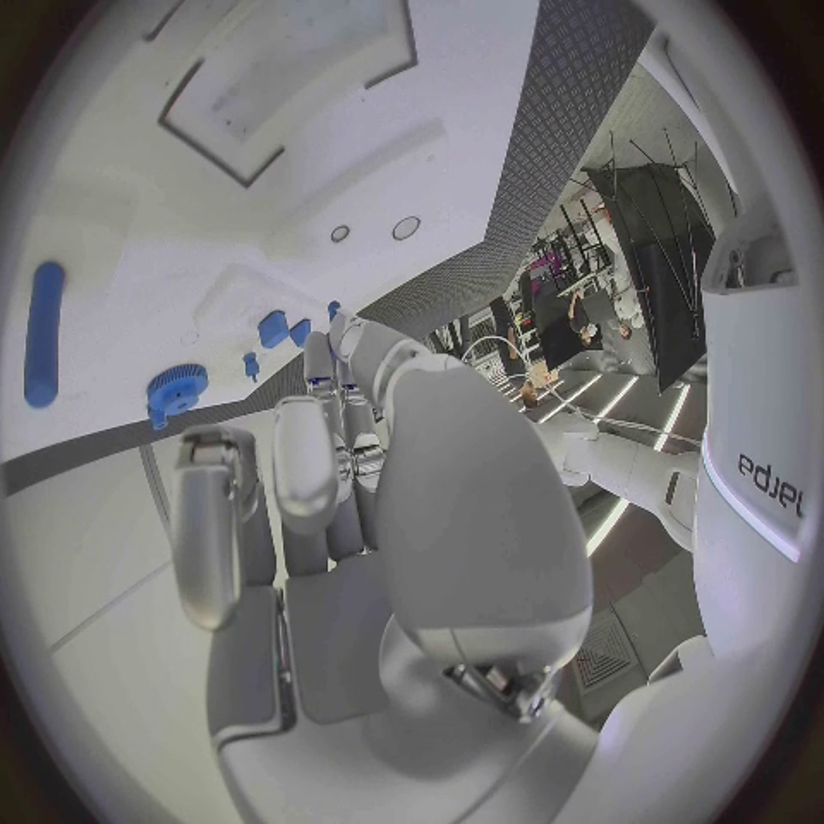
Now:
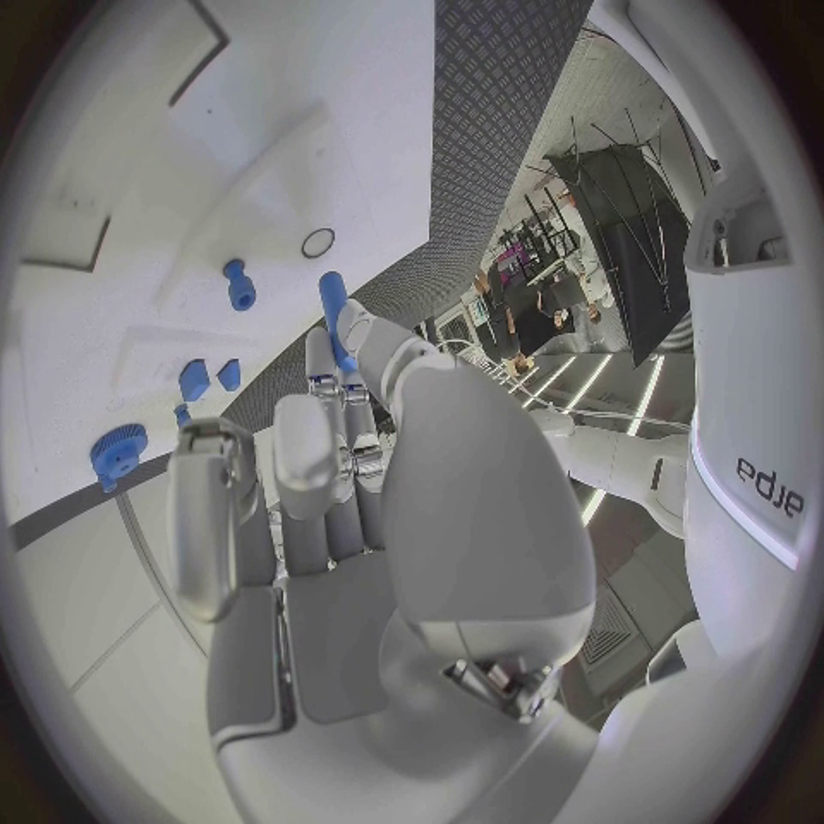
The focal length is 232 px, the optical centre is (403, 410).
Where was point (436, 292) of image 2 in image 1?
[475, 292]
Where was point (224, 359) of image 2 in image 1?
[299, 317]
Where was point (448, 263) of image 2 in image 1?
[494, 264]
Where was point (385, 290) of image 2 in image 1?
[435, 282]
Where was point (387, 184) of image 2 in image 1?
[465, 191]
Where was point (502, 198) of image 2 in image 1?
[550, 208]
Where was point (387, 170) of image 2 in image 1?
[468, 180]
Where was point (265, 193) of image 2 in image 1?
[384, 178]
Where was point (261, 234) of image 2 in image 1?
[370, 211]
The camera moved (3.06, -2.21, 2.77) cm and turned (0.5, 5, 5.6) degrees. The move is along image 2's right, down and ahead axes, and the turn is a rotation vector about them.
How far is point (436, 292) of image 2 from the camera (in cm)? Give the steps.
Same point in image 1: (475, 292)
Lens distortion: too large to triangulate
Depth ≈ 41.3 cm
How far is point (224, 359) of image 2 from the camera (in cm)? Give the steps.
Same point in image 1: (299, 317)
Lens distortion: too large to triangulate
Depth ≈ 15.6 cm
